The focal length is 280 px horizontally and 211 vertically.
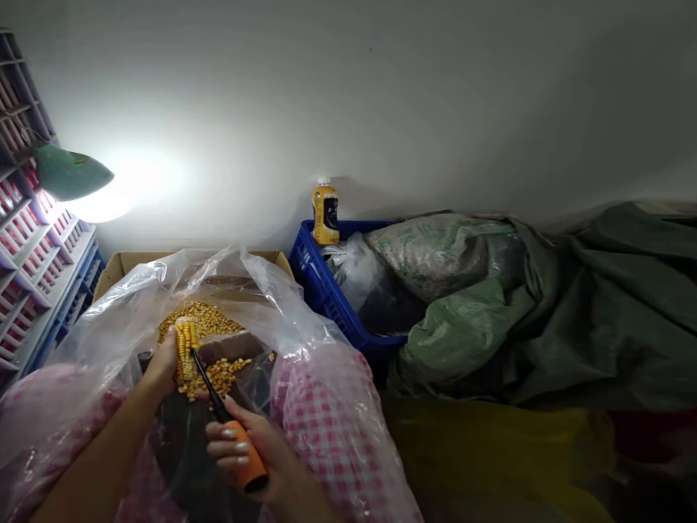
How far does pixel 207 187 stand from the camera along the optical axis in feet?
2.072

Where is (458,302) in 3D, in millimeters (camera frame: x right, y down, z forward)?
(177, 92, 570)

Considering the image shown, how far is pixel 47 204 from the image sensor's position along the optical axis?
31.9cm

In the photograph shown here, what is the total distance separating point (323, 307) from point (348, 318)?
115mm

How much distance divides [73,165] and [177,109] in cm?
36.0

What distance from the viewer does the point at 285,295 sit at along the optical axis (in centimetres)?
45.9

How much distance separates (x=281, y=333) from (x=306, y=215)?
1.581 feet

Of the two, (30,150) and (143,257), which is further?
(143,257)

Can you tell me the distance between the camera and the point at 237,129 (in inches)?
23.40

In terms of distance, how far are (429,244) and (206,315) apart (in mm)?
612

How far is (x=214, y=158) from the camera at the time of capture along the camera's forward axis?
23.56 inches

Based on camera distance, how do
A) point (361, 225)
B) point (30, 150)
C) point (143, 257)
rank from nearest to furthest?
point (30, 150)
point (143, 257)
point (361, 225)

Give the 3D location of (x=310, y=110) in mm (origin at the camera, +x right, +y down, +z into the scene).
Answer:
(-85, -477, 643)

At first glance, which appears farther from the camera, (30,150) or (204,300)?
(204,300)

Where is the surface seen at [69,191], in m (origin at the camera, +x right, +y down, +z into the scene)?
(-0.379, -0.127, 0.290)

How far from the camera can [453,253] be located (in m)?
0.646

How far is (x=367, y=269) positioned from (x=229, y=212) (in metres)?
0.408

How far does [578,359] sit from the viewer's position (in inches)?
20.25

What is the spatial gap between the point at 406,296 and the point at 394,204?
1.152ft

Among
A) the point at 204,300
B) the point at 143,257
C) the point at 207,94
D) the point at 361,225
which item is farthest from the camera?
the point at 361,225

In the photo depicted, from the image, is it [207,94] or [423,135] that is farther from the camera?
[423,135]

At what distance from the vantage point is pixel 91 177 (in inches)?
12.04

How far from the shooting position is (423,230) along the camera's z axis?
72.2 cm
